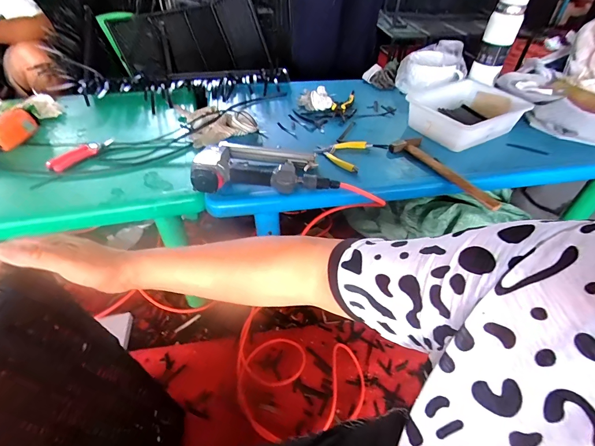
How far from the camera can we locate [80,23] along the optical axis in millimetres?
977

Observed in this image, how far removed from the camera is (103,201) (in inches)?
24.97

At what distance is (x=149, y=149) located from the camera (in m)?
0.777

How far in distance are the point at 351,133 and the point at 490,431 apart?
29.88 inches

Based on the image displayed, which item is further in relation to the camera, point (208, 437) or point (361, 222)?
point (361, 222)

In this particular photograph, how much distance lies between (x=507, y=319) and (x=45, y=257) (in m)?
0.365

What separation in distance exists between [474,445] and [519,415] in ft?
0.131

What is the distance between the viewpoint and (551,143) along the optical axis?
815mm

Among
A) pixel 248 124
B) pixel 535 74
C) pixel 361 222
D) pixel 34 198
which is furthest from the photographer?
pixel 361 222

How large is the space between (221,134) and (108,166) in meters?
0.259

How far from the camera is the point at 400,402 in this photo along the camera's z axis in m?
0.817

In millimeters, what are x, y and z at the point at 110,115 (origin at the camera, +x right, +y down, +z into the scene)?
(-541, -310, 941)

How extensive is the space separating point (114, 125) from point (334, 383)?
2.993 feet

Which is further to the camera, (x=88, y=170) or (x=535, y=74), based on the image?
(x=535, y=74)

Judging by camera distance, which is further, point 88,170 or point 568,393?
point 88,170

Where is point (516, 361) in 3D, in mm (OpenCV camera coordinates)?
(132, 84, 196)

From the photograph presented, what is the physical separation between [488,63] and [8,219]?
1301 mm

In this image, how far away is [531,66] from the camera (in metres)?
0.964

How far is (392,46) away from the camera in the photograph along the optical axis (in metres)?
1.610

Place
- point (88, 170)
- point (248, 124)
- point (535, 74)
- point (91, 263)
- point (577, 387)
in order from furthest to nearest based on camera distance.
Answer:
point (535, 74)
point (248, 124)
point (88, 170)
point (91, 263)
point (577, 387)

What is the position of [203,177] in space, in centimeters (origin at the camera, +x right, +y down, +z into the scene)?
(-17.5, -8.5, 60.4)

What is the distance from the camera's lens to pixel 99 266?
314 mm

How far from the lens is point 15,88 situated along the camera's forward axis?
4.444 feet
